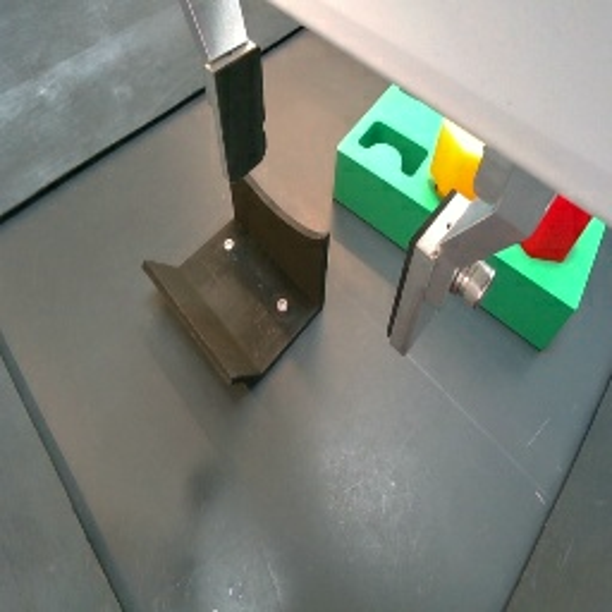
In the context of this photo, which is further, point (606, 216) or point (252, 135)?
point (252, 135)

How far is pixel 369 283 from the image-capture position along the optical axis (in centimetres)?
35.8

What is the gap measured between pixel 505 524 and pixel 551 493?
1.69 inches

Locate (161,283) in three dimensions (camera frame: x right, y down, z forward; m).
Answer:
(-0.115, -0.014, 0.310)

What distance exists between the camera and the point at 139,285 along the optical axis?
1.164ft

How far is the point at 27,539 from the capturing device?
230 mm

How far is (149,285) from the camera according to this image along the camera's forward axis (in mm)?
355

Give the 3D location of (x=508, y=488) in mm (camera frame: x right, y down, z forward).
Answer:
(157, 103, 277)

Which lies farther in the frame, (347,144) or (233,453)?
(347,144)

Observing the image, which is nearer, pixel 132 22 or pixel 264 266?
pixel 264 266

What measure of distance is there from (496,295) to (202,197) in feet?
0.99

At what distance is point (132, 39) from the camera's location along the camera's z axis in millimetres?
443

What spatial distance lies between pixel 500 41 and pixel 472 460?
0.28m

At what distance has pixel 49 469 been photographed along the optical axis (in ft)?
0.88

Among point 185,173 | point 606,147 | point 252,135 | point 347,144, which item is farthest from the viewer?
point 185,173

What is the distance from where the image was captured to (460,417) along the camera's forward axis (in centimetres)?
30.1

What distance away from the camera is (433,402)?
30.7 cm

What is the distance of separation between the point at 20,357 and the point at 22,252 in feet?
0.32

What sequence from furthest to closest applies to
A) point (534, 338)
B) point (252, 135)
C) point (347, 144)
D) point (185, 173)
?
point (185, 173)
point (347, 144)
point (534, 338)
point (252, 135)

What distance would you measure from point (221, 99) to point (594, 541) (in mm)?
293

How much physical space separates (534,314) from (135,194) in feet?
1.32

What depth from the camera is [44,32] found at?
40.0 cm

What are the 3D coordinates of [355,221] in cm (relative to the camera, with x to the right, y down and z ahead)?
(5.9, -6.7, 39.2)
